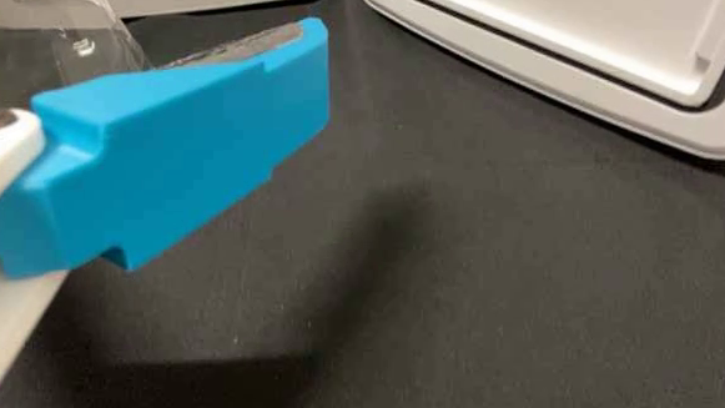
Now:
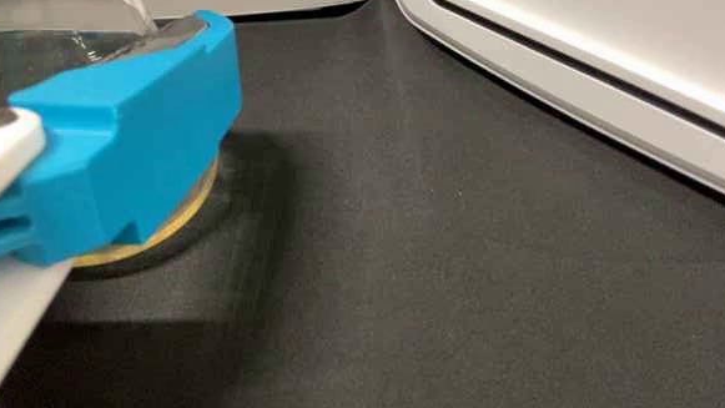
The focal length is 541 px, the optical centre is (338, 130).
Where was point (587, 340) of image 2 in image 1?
[484, 215]
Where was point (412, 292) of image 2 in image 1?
[363, 194]
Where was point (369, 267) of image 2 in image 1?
[333, 180]
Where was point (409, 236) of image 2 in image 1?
[363, 159]
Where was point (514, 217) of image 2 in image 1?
[441, 143]
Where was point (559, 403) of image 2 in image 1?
[461, 252]
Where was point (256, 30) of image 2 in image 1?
[242, 18]
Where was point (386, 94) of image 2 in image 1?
[348, 61]
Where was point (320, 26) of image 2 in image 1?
[295, 12]
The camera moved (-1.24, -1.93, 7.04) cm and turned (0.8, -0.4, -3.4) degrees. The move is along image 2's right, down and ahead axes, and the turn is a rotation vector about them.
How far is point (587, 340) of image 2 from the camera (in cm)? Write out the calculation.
Same point in image 1: (484, 215)
Lens distortion: small
With the camera's turn undone = (484, 215) rotated by (-0.8, 0.4, 3.4) degrees = (483, 232)
Disparity in y = 232 − 340 = -108 px
Pixels from centre = 232 − 130 = 102 px
Depth = (focal length × move down − pixels from centre × move ahead) / disparity = (541 × (-1.93) − 102 × 7.04) / (-108) = (-1044.13 − 718.08) / (-108) = -1762.21 / (-108) = 16.3 cm
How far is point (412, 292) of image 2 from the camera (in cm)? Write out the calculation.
Same point in image 1: (363, 194)
Lens distortion: small
With the camera's turn undone = (363, 194) rotated by (-0.8, 0.4, 3.4) degrees = (363, 203)
Disparity in y = 203 − 292 = -89 px
Pixels from centre = 203 − 130 = 73 px
Depth = (focal length × move down − pixels from centre × move ahead) / disparity = (541 × (-1.93) − 73 × 7.04) / (-89) = (-1044.13 − 513.92) / (-89) = -1558.05 / (-89) = 17.5 cm
